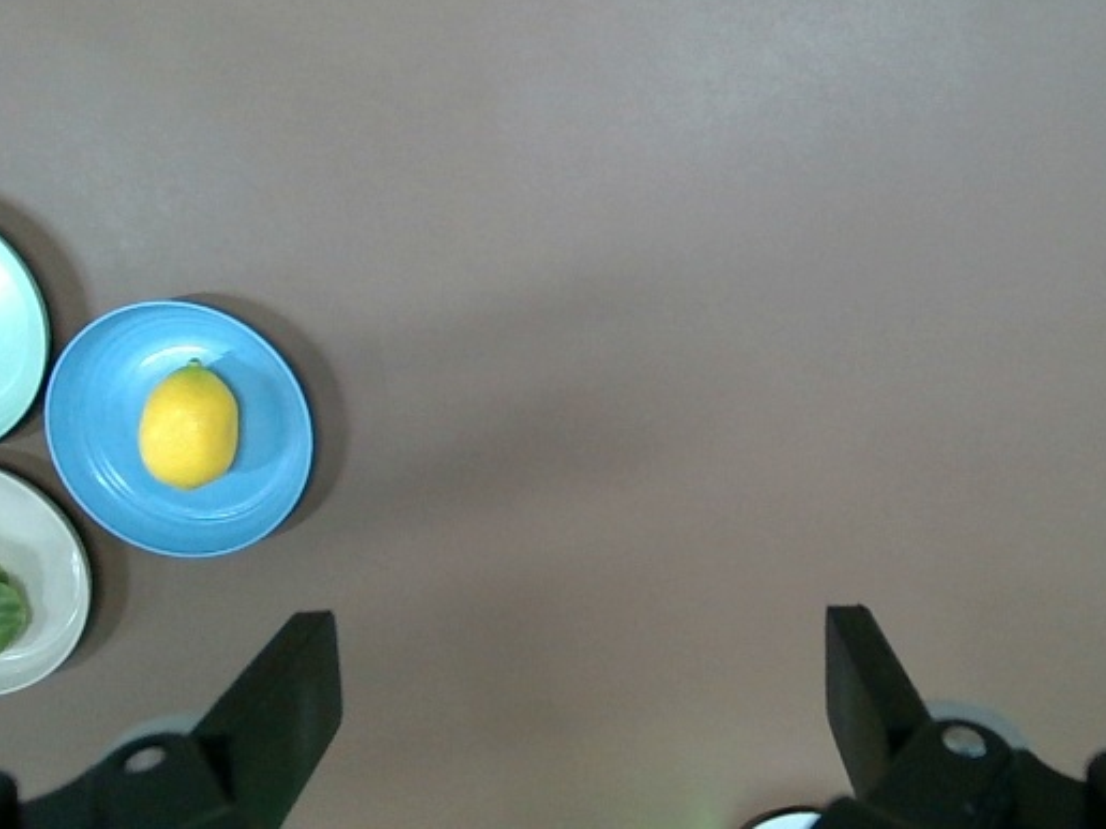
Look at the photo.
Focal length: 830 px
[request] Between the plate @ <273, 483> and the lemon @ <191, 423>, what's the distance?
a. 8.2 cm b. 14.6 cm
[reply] a
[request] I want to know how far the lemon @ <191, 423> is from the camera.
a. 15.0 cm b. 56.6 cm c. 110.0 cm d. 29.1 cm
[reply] b
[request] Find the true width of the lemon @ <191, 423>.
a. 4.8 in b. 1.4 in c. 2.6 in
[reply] c
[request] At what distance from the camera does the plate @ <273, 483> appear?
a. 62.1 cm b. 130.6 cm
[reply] a
